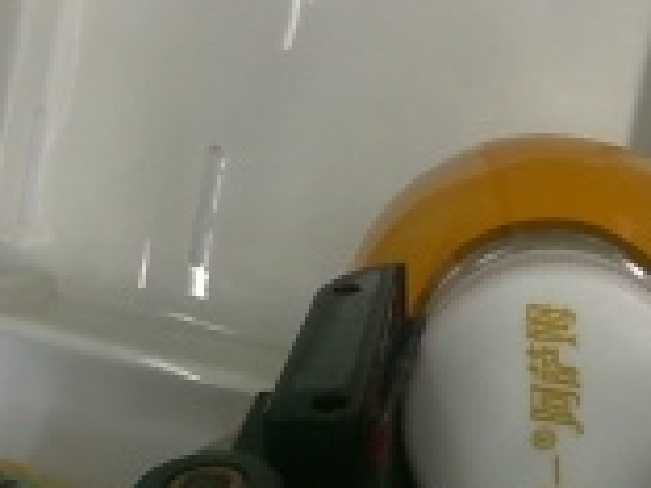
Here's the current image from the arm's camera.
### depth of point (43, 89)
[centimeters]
28.8 cm

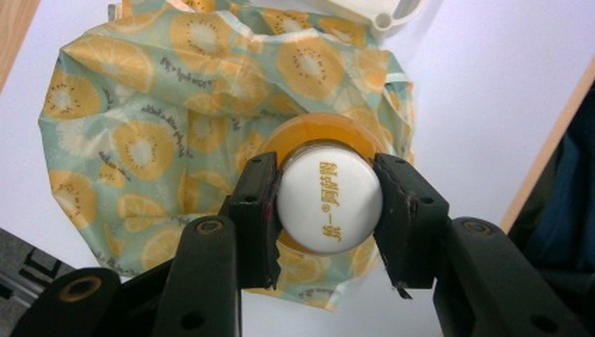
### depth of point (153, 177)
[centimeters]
24.0 cm

